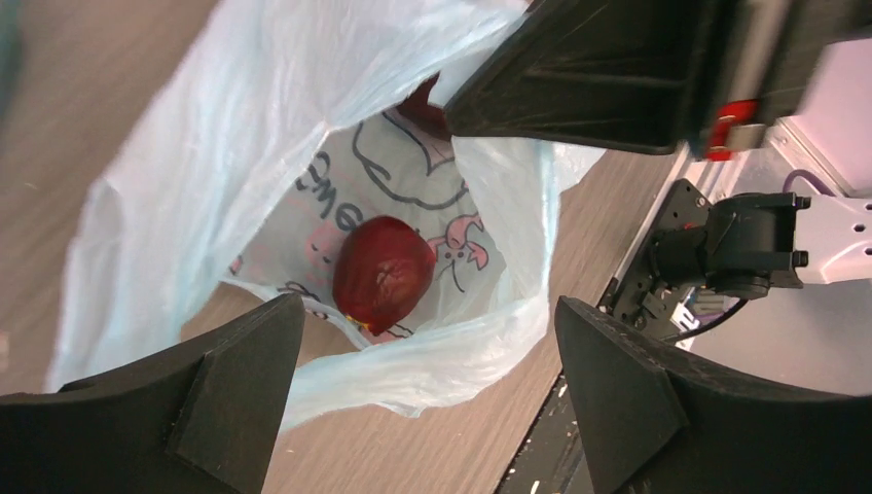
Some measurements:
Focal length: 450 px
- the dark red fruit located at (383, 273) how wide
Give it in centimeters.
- A grasp on the dark red fruit located at (383, 273) requires a jaw opening of about 7.2 cm.
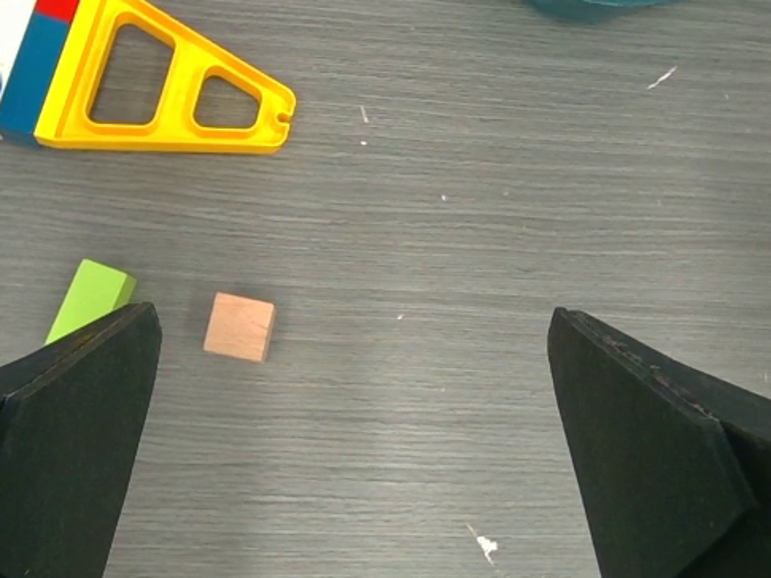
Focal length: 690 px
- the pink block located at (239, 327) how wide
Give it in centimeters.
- A grasp on the pink block located at (239, 327) requires a jaw opening of about 3.1 cm.
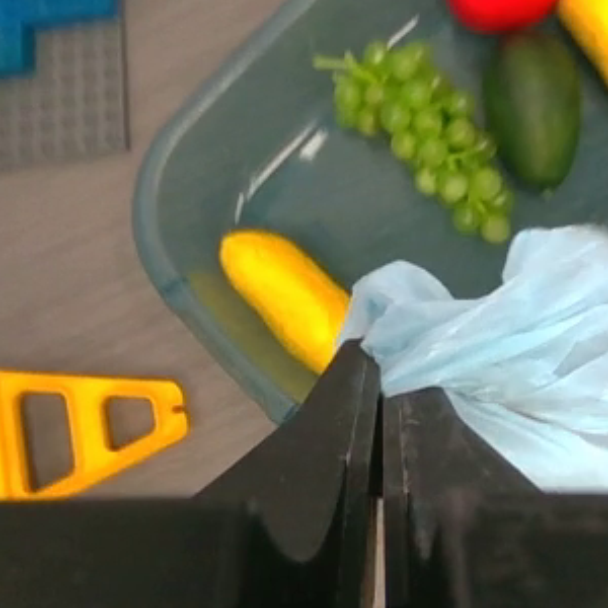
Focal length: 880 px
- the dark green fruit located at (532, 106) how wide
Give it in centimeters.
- A grasp on the dark green fruit located at (532, 106) requires a jaw opening of about 5.6 cm.
